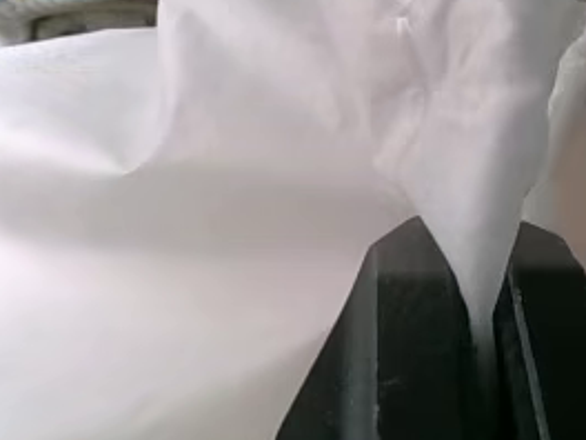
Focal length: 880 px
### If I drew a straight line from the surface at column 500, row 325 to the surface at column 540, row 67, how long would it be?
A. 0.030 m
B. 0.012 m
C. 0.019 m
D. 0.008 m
A. 0.030 m

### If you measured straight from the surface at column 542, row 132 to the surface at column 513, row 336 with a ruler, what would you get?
0.023 m

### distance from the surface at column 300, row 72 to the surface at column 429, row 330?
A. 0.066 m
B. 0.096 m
A. 0.066 m

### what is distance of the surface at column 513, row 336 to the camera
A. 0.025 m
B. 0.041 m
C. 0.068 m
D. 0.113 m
C. 0.068 m

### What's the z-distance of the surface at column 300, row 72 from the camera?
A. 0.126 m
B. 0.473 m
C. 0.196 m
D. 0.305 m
A. 0.126 m

